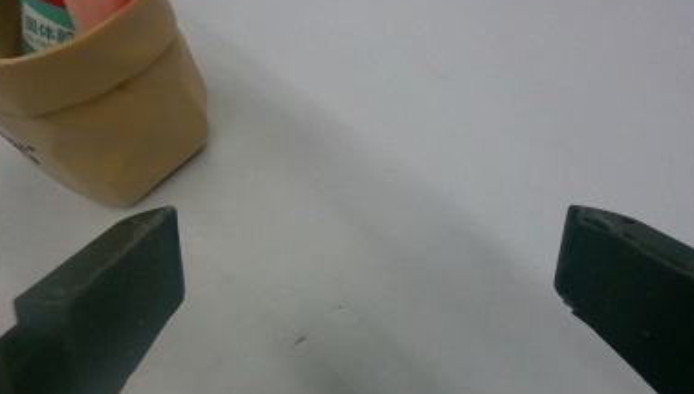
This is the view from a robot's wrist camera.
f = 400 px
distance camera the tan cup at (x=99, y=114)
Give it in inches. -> 4.6
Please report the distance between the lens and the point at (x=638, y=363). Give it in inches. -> 2.8
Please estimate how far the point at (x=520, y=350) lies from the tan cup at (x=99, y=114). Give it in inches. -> 6.3
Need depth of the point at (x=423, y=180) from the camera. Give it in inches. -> 6.9
